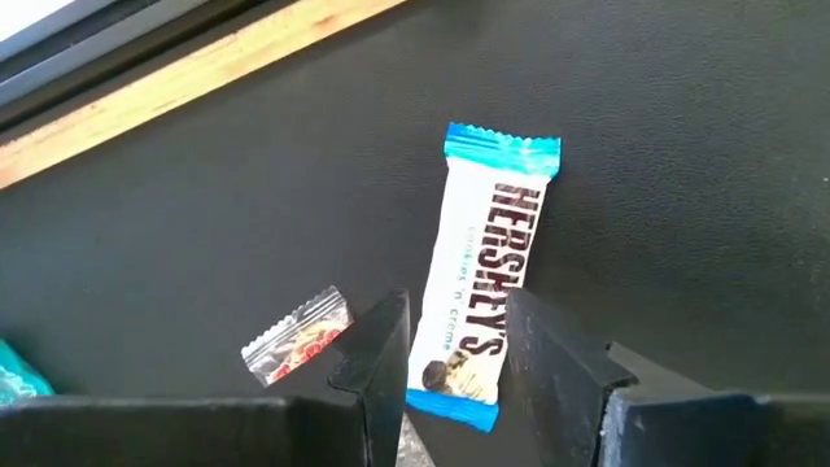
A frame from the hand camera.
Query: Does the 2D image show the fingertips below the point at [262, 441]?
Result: No
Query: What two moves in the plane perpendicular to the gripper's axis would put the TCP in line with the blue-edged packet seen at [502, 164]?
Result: 1.3cm right, 3.2cm up
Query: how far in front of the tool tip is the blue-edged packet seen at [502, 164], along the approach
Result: Around 2.6cm
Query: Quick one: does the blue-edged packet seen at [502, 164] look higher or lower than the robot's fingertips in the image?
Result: Higher
